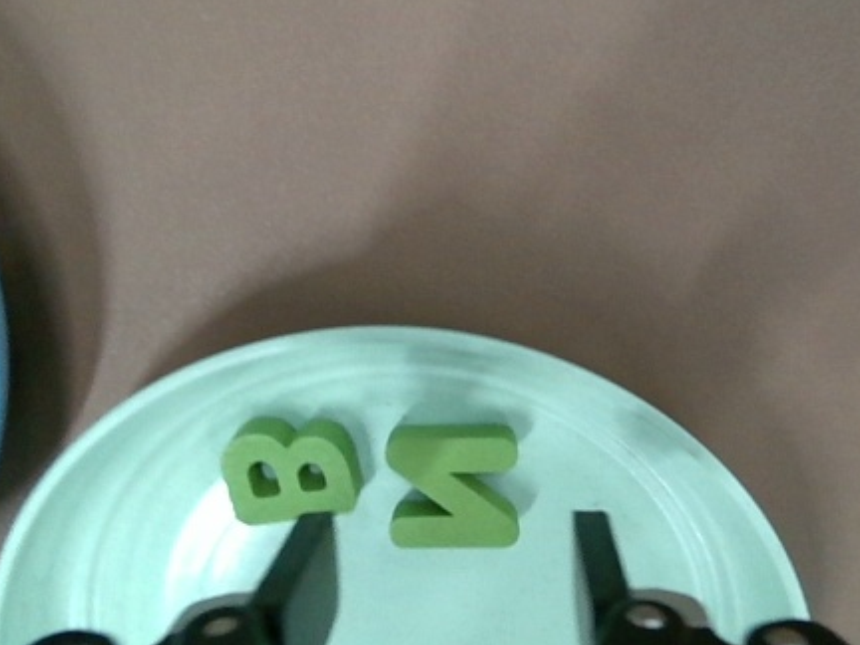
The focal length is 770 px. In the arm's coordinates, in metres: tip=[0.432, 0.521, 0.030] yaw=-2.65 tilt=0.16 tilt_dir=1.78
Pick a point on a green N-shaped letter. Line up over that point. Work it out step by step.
Green N-shaped letter: at (462, 512)
Spot straight below the gripper: (461, 494)
Gap right in the picture ≈ 0.000 m
Gap up in the picture ≈ -0.006 m
Picture right, in the arm's axes = (cos(yaw), sin(yaw)) = (cos(-2.65), sin(-2.65)) = (-0.882, -0.472)
Picture up, in the arm's axes = (-sin(yaw), cos(yaw)) = (0.472, -0.882)
Move = gap right × picture right + gap up × picture up = 0.000 × (-0.882, -0.472) + (-0.006) × (0.472, -0.882) = (-0.003, 0.005) m
Goal = tip + move = (0.432, 0.521) + (-0.003, 0.005) = (0.429, 0.526) m
Distance to move = √((-0.003)² + 0.005²) = 0.006 m
Lined up before moving (within 0.02 m)? 0.006 < 0.02, so yes
